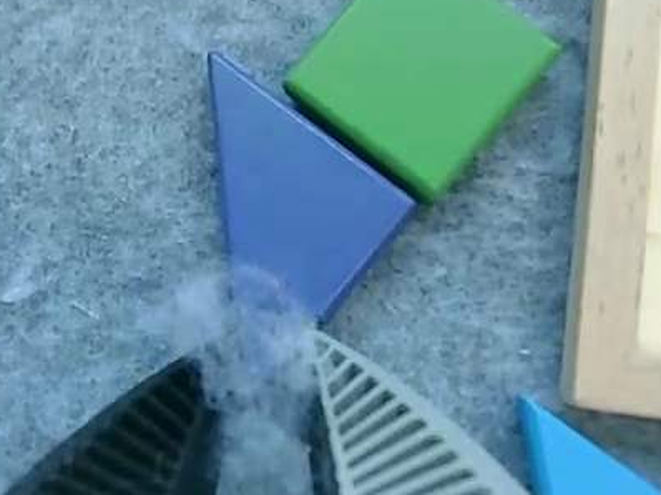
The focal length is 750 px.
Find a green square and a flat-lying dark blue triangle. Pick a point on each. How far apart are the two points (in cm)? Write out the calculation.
Green square: pixel (427, 60), depth ≈ 13.0 cm
Flat-lying dark blue triangle: pixel (309, 213), depth ≈ 12.8 cm
Offset in the image plane ≈ 3.3 cm
Depth offset = 13.0 - 12.8 = 0.2 cm
Straight-line distance = sqrt(offset in the image plane^2 + depth offset^2) = sqrt(3.3^2 + 0.2^2) = 3.3 cm
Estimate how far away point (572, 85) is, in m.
0.137
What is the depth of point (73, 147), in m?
0.144
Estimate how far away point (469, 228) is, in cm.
13.5
